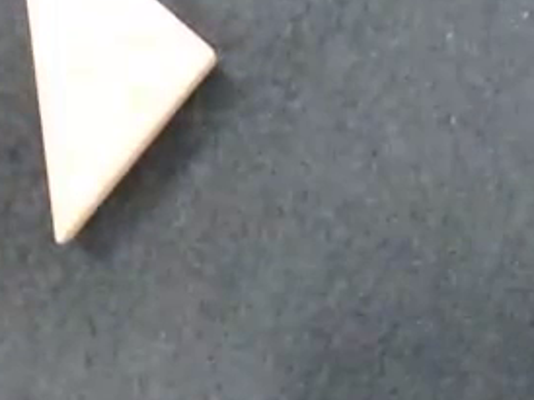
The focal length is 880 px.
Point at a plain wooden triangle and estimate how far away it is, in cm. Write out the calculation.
Location: (92, 59)
Edge pixels: (34, 61), (202, 40)
Apparent span = √((202 − 34)² + (61 − 40)²) = 169 px
Actual span ≈ 2.3 cm
Depth = focal length × actual span / apparent span = 880 × 2.3 / 169 = 12.0 cm
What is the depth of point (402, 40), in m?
0.13
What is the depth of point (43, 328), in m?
0.13
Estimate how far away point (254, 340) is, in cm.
13.6
